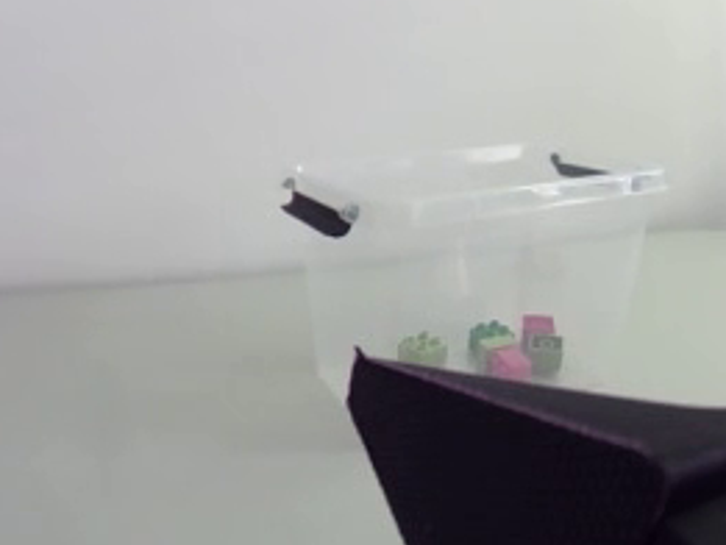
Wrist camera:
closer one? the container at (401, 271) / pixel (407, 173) The container at (401, 271).
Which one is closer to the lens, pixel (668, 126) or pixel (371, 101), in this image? Pixel (371, 101).
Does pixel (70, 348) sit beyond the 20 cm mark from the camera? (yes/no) Yes.
